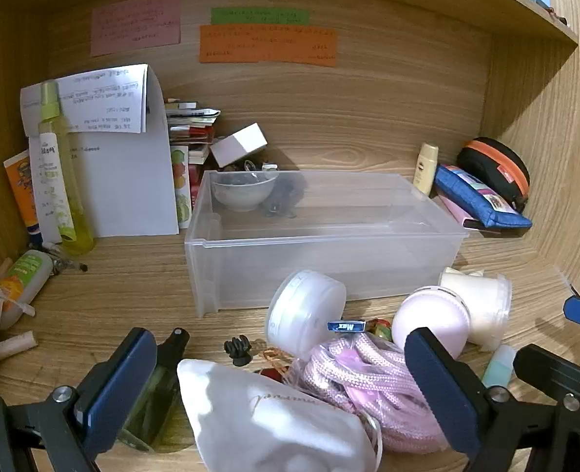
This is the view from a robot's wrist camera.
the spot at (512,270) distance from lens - 12.9 inches
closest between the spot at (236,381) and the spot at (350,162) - the spot at (236,381)
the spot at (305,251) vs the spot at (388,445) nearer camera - the spot at (388,445)
